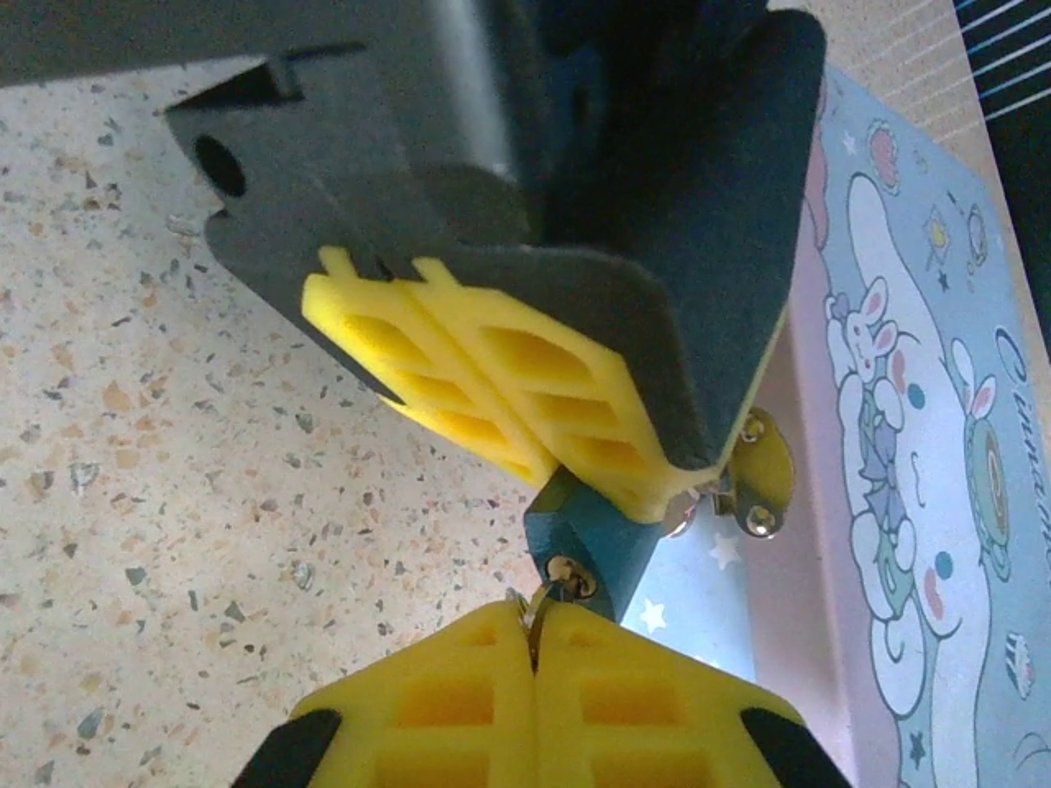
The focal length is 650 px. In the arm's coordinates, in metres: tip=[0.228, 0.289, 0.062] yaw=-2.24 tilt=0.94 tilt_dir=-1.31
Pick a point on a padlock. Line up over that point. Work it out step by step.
Padlock: at (593, 527)
Where the gripper would land: (377, 617)
Offset right in the image ≈ 0.003 m
Offset up in the image ≈ 0.016 m
Image right, in the arm's axes = (cos(yaw), sin(yaw)) = (cos(-2.24), sin(-2.24)) = (-0.620, -0.784)
Image up, in the arm's axes = (-sin(yaw), cos(yaw)) = (0.784, -0.620)
Move = offset right × image right + offset up × image up = 0.003 × (-0.620, -0.784) + 0.016 × (0.784, -0.620) = (0.011, -0.012) m
New position = tip + move = (0.228, 0.289) + (0.011, -0.012) = (0.239, 0.277) m
Distance to move = √(0.011² + (-0.012)²) = 0.016 m
Lined up already (within 0.02 m)? 0.016 < 0.02, so yes
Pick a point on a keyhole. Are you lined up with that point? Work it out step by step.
Keyhole: at (569, 575)
Where the gripper would land: (377, 617)
Offset right in the image ≈ 0.003 m
Offset up in the image ≈ 0.009 m
Image right, in the arm's axes = (cos(yaw), sin(yaw)) = (cos(-2.24), sin(-2.24)) = (-0.620, -0.784)
Image up, in the arm's axes = (-sin(yaw), cos(yaw)) = (0.784, -0.620)
Move = offset right × image right + offset up × image up = 0.003 × (-0.620, -0.784) + 0.009 × (0.784, -0.620) = (0.005, -0.008) m
New position = tip + move = (0.228, 0.289) + (0.005, -0.008) = (0.233, 0.281) m
Distance to move = √(0.005² + (-0.008)²) = 0.009 m
Lined up (within 0.02 m)? 0.009 < 0.02, so yes
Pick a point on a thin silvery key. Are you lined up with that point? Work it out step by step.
Thin silvery key: at (537, 606)
Where the gripper would land: (377, 617)
Offset right in the image ≈ -0.004 m
Offset up in the image ≈ 0.005 m
Image right, in the arm's axes = (cos(yaw), sin(yaw)) = (cos(-2.24), sin(-2.24)) = (-0.620, -0.784)
Image up, in the arm's axes = (-sin(yaw), cos(yaw)) = (0.784, -0.620)
Move = offset right × image right + offset up × image up = -0.004 × (-0.620, -0.784) + 0.005 × (0.784, -0.620) = (0.006, 0.000) m
New position = tip + move = (0.228, 0.289) + (0.006, 0.000) = (0.234, 0.289) m
Distance to move = √(0.006² + 0.000²) = 0.006 m
Lined up (within 0.02 m)? 0.006 < 0.02, so yes
